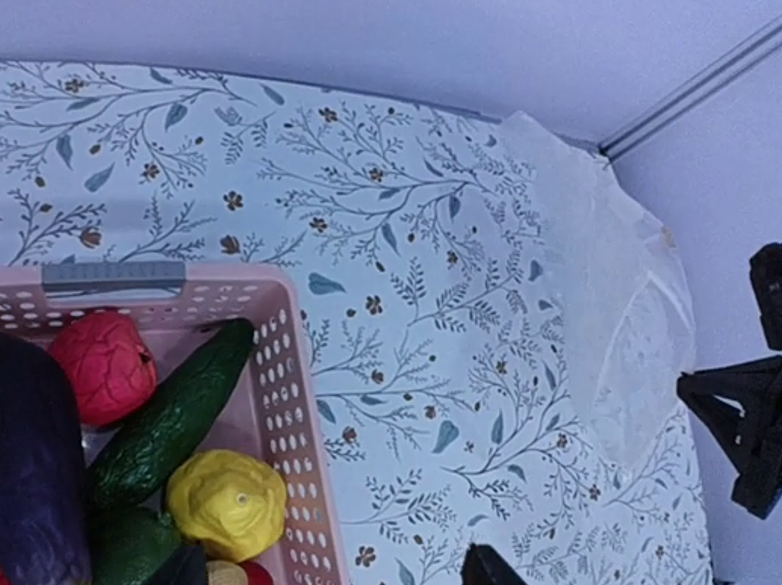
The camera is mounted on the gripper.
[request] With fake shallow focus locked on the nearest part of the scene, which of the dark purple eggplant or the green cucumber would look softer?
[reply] the green cucumber
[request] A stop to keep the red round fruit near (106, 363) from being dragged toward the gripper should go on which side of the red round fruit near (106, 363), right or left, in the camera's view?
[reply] right
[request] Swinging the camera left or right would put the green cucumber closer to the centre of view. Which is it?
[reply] left
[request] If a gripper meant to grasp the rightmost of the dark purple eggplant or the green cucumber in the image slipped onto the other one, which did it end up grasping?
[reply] the dark purple eggplant
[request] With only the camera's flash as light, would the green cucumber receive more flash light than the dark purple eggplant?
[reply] no
